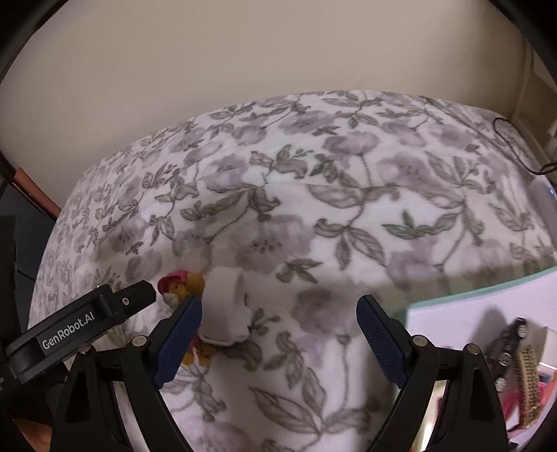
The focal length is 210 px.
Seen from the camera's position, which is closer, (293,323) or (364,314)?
(364,314)

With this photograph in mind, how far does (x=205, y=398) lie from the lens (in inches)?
5.31

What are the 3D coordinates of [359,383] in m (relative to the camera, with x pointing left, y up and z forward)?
(-0.058, -0.103, 0.119)

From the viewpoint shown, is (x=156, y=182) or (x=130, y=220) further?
(x=156, y=182)

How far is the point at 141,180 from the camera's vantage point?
309 millimetres

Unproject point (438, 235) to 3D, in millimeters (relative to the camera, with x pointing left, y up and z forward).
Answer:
(-142, 3, 150)

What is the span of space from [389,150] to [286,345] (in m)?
0.22

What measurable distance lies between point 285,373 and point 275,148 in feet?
0.78

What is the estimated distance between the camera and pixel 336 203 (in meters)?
0.19

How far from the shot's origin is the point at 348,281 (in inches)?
6.13

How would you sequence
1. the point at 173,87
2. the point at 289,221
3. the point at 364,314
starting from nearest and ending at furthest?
1. the point at 364,314
2. the point at 289,221
3. the point at 173,87

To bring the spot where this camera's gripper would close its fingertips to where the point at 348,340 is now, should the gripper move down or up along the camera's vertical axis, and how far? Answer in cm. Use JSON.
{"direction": "down", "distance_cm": 3.7}

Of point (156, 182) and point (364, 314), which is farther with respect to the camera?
point (156, 182)

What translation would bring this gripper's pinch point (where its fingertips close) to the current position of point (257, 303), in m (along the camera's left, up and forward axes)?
(0.017, -0.016, 0.037)

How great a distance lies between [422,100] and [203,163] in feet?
1.22

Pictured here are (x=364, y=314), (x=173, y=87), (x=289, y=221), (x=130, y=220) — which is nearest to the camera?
(x=364, y=314)

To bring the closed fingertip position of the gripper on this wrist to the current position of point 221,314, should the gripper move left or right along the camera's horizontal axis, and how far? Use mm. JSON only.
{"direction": "left", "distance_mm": 35}

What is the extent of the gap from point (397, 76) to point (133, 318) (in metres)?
0.54

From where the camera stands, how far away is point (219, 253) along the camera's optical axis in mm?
196

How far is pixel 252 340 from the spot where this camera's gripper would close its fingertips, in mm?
53

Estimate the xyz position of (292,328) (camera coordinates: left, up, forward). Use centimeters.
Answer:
(-1.2, -6.7, 15.0)

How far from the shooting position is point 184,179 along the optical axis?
266mm

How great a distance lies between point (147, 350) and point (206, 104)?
1.435 ft

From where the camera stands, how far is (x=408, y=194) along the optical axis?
0.552 feet

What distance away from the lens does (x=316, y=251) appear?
173mm

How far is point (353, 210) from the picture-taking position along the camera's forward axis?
0.592ft

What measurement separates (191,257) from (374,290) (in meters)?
0.17
